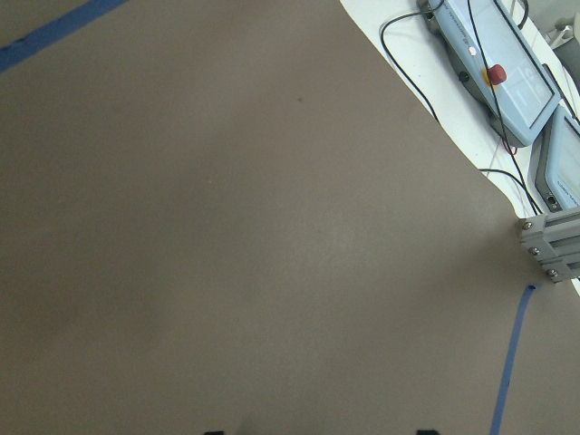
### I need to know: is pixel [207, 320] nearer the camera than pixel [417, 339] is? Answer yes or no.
Yes

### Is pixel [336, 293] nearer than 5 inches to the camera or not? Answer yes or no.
No

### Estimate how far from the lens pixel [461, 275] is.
It's about 14.0 inches away.

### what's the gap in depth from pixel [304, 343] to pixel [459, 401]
About 2.3 inches.

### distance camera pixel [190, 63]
Estimated at 10.5 inches.

